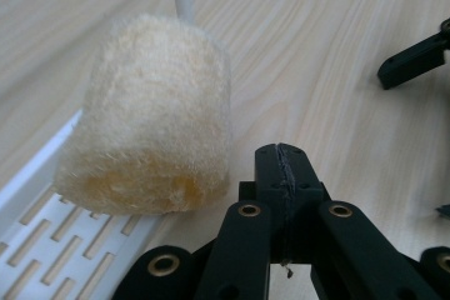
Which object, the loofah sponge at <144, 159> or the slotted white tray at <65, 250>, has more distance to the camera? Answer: slotted white tray
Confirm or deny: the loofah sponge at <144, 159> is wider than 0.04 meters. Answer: yes
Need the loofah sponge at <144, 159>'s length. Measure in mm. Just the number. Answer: 82
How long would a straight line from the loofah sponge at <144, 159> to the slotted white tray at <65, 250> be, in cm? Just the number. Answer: 7.6
